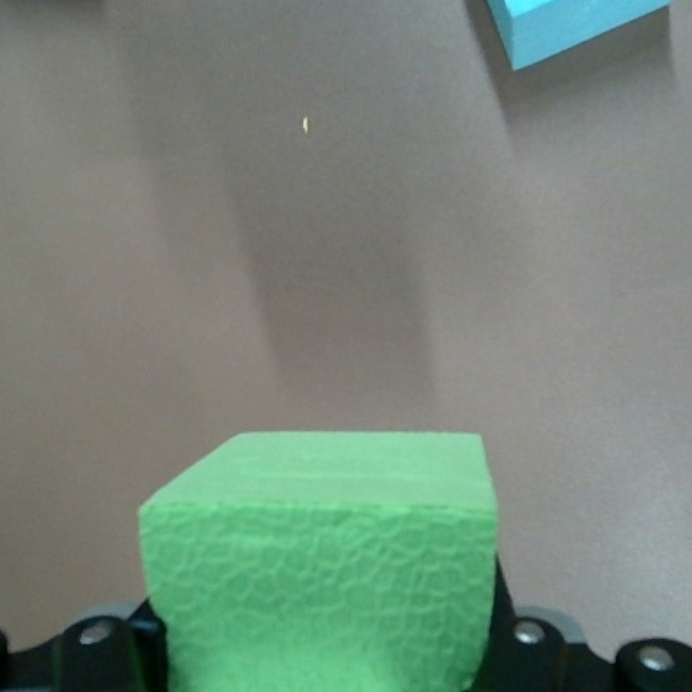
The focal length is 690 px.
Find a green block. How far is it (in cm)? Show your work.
Position in the image: (318, 565)
Edges: (148, 591), (492, 591)
Size in pixels = 492 - 148 = 344 px
Real size: about 5.9 cm
Depth = focal length * real size / size in pixels = 690 * 5.9 / 344 = 11.8 cm
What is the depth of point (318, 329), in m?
0.289
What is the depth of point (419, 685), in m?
0.112
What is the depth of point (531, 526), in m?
0.280
